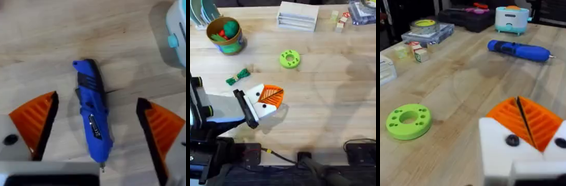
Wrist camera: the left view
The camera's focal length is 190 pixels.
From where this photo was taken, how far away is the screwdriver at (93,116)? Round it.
35 cm from the camera.
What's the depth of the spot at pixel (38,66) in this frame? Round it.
The spot at pixel (38,66) sits about 40 cm away.
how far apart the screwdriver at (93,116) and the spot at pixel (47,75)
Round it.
Somewhere around 14 cm.
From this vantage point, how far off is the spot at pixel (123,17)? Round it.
It's roughly 39 cm from the lens.
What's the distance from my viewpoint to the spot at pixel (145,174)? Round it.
Its depth is about 39 cm.
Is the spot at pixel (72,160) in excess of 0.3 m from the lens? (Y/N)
Y.
